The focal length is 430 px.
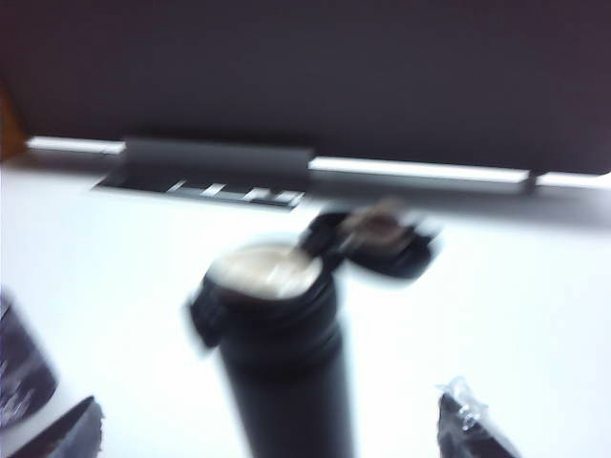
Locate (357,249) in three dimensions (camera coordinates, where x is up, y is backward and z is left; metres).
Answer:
(-0.010, -0.200, -0.022)

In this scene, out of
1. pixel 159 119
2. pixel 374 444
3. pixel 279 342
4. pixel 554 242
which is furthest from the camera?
pixel 159 119

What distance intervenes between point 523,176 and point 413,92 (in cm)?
20.4

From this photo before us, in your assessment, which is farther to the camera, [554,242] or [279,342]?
[554,242]

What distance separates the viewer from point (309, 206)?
0.636 meters

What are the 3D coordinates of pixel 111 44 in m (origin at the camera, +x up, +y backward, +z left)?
(0.300, -0.714, 0.327)

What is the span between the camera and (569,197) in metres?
0.590

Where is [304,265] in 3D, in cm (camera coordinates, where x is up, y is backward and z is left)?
(-1.7, -18.8, 0.3)

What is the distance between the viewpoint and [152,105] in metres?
0.758

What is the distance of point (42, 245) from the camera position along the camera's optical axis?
60.9cm

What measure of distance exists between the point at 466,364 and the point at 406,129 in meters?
0.360

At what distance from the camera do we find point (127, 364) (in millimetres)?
416

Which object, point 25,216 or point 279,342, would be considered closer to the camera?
point 279,342

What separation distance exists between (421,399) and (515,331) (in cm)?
12.0

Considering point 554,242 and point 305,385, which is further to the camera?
point 554,242

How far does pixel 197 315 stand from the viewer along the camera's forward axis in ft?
0.593

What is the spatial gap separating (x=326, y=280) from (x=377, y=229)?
0.040m

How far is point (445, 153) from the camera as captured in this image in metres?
0.627

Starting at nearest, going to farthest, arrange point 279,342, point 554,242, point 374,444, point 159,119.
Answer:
point 279,342, point 374,444, point 554,242, point 159,119

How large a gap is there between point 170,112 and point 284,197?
0.268 metres

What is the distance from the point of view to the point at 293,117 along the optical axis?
26.67 inches

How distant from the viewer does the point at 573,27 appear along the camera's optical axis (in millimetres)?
492

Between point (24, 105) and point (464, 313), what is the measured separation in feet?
2.973
